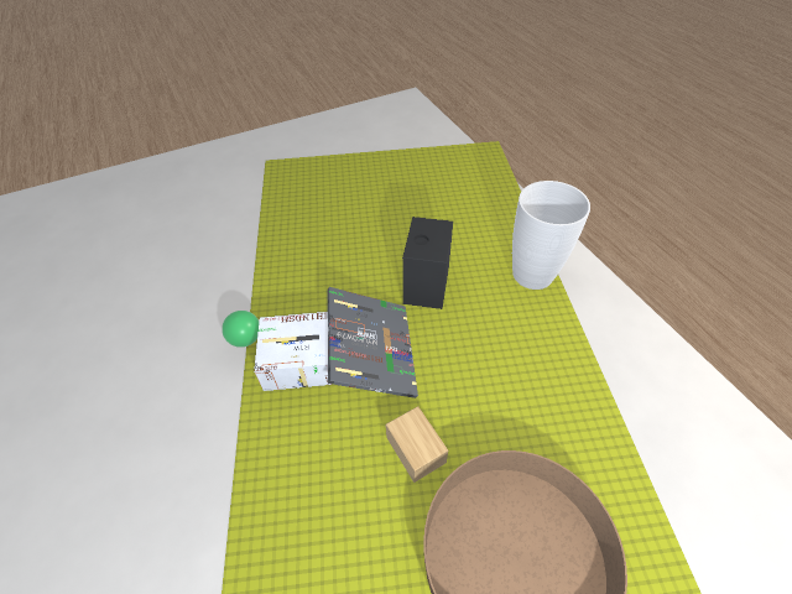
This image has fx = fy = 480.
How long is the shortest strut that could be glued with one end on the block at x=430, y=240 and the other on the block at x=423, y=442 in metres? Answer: Approximately 0.141 meters
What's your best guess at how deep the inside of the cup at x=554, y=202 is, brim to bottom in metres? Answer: Approximately 0.108 meters
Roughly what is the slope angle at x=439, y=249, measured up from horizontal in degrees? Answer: Approximately 0°
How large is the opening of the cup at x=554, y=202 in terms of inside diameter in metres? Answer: Approximately 0.069 meters
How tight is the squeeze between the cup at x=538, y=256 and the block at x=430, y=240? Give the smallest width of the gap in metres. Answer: Approximately 0.067 meters
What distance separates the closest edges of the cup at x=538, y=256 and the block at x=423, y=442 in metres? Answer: Approximately 0.208 meters
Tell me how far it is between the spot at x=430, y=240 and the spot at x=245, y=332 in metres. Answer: Approximately 0.217 meters
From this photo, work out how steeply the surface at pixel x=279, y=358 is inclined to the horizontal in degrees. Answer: Approximately 0°
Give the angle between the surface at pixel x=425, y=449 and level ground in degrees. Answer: Approximately 0°
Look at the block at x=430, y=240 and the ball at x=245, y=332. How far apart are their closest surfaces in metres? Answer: Approximately 0.161 meters
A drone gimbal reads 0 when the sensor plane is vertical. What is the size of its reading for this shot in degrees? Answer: Approximately 50°
